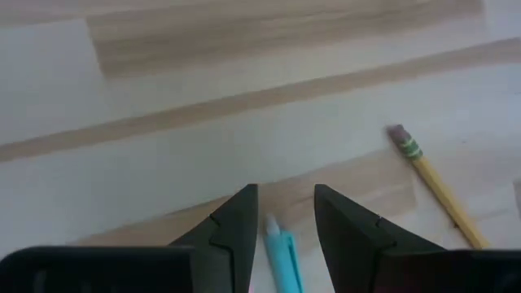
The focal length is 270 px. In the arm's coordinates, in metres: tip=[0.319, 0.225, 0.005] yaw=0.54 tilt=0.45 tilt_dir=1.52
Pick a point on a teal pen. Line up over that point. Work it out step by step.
Teal pen: pixel (280, 252)
Spot straight below the gripper: (273, 187)
Error right in the picture ≈ 0.001 m
Error up in the picture ≈ -0.029 m
Picture right, in the arm's axes = (cos(yaw), sin(yaw)) = (cos(0.54), sin(0.54)) = (0.858, 0.514)
Picture up, in the arm's axes = (-sin(yaw), cos(yaw)) = (-0.514, 0.858)
Move = error right × picture right + error up × picture up = 0.001 × (0.858, 0.514) + (-0.029) × (-0.514, 0.858) = (0.016, -0.024) m
Goal = tip + move = (0.319, 0.225) + (0.016, -0.024) = (0.335, 0.201) m
Length of the move = √(0.016² + (-0.024)²) = 0.029 m
Already lined up (within 0.02 m)? 0.029 ≥ 0.02, so no
